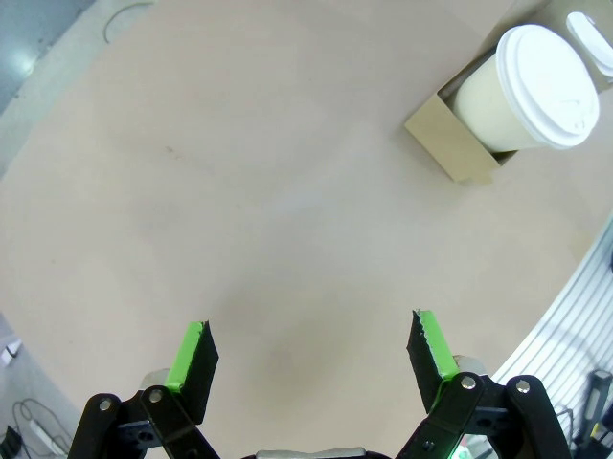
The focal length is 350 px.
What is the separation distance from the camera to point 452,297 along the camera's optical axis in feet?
1.142

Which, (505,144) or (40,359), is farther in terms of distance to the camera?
(40,359)

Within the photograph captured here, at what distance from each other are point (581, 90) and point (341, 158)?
0.233 meters

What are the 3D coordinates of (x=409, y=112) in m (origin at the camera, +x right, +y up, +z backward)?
(0.111, 0.132, -0.347)

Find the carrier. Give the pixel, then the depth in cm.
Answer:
(458, 145), 28.3 cm

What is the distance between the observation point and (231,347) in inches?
13.21

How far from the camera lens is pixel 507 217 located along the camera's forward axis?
0.352m

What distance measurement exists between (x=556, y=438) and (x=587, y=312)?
0.665 metres

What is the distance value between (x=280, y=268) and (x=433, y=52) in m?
0.302

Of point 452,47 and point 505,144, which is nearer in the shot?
point 505,144

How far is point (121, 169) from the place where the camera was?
0.332m

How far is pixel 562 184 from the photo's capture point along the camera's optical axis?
35.8cm

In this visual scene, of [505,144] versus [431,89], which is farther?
[431,89]

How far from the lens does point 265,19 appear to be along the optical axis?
34.0 cm

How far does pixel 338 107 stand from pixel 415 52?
0.121 metres

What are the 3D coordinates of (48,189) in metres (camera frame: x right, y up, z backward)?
(-0.303, 0.053, -0.327)

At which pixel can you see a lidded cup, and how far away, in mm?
(522, 86), 171 mm

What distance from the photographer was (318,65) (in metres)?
0.342

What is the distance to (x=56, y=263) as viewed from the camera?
12.86 inches
